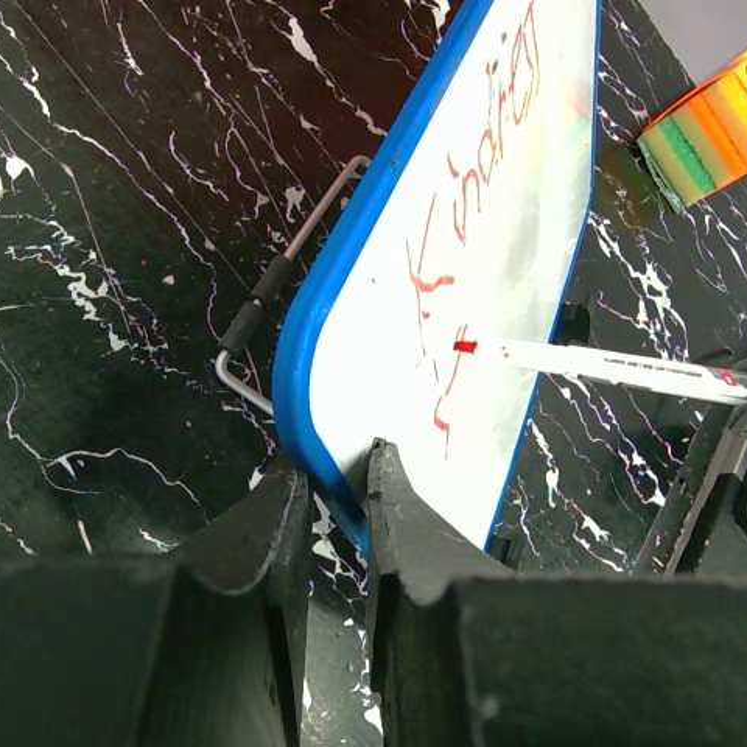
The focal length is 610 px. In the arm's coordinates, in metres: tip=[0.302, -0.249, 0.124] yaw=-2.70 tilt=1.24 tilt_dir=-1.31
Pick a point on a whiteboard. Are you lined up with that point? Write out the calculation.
Whiteboard: pixel (453, 241)
Going straight down, the gripper lands at: (335, 457)
Offset right in the image ~ 0.027 m
Offset up in the image ~ 0.060 m
Image right, in the arm's axes = (cos(yaw), sin(yaw)) = (cos(-2.70), sin(-2.70)) = (-0.904, -0.427)
Image up, in the arm's axes = (-sin(yaw), cos(yaw)) = (0.427, -0.904)
Move = offset right * image right + offset up * image up = 0.027 * (-0.904, -0.427) + 0.060 * (0.427, -0.904) = (0.001, -0.066) m
Goal = tip + move = (0.302, -0.249) + (0.001, -0.066) = (0.303, -0.315) m
Distance to move = sqrt(0.001**2 + (-0.066)**2) = 0.066 m
Lined up (within 0.02 m)? 0.066 >= 0.02, so no
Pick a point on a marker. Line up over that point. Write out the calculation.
Marker: pixel (668, 377)
Going straight down, the gripper lands at: (335, 457)
Offset right in the image ~ 0.099 m
Offset up in the image ~ 0.029 m
Image right, in the arm's axes = (cos(yaw), sin(yaw)) = (cos(-2.70), sin(-2.70)) = (-0.904, -0.427)
Image up, in the arm's axes = (-sin(yaw), cos(yaw)) = (0.427, -0.904)
Move = offset right * image right + offset up * image up = 0.099 * (-0.904, -0.427) + 0.029 * (0.427, -0.904) = (-0.077, -0.068) m
Goal = tip + move = (0.302, -0.249) + (-0.077, -0.068) = (0.225, -0.317) m
Distance to move = sqrt((-0.077)**2 + (-0.068)**2) = 0.103 m
Lined up to begin with (within 0.02 m)? 0.103 >= 0.02, so no
